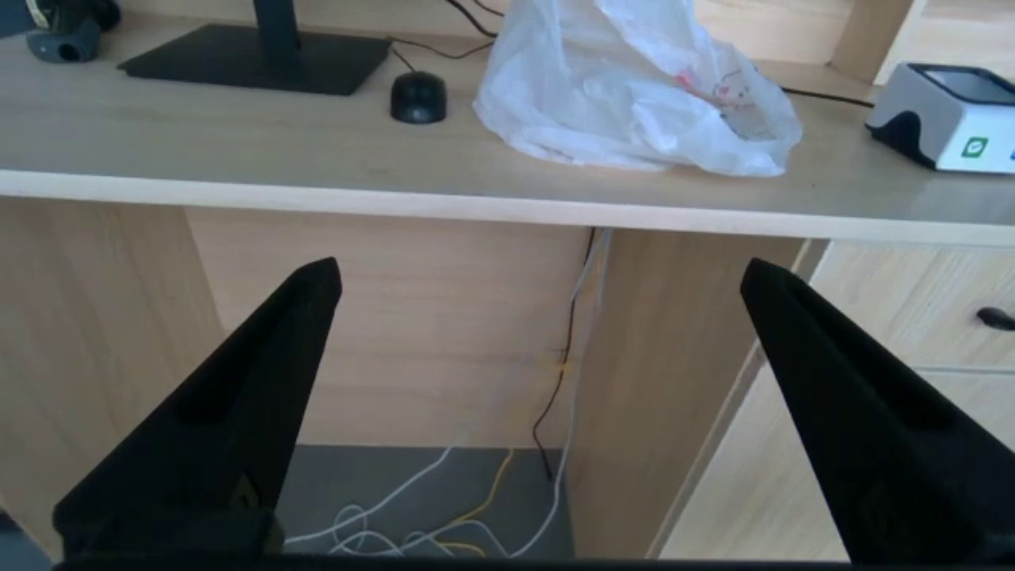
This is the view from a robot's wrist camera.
I need the width of the black mouse at (417,89). Use cm. Roughly is fine.

5

Distance of the white plastic shopping bag at (614,89) relative to the drawer at (911,291)? Use cm. Roughly is fine.

30

Which has the larger distance to the camera, the white plastic shopping bag at (614,89) or the drawer at (911,291)?

drawer

